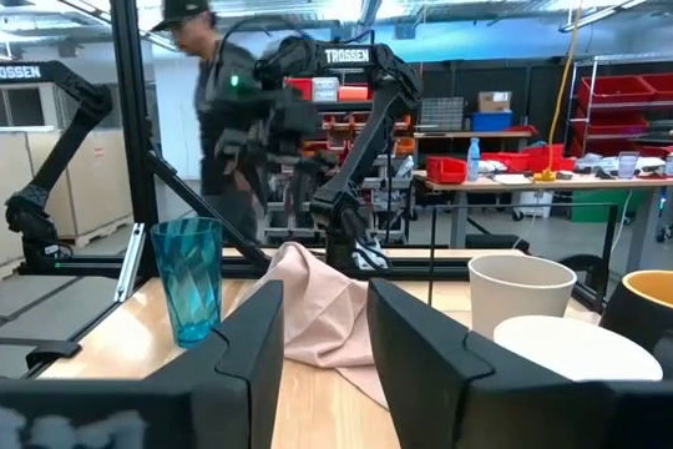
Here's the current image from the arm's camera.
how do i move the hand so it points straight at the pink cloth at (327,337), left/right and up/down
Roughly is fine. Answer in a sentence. The end effector points straight at the pink cloth at (327,337) after shifting 2 in right and 9 in down.
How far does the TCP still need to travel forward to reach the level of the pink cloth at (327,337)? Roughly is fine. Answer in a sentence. The forward offset of the pink cloth at (327,337) from the gripper's fingertips along the tool axis is 12 in.
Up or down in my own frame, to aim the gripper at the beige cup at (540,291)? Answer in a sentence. To aim directly at the beige cup at (540,291), the end effector must shift, in its own frame, down.
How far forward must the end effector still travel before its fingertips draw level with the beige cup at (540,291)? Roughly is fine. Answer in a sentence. Ignoring sideways offset, the beige cup at (540,291) is ahead of the fingertips along the tool axis by 7 in.
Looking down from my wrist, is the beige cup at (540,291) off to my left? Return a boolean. False
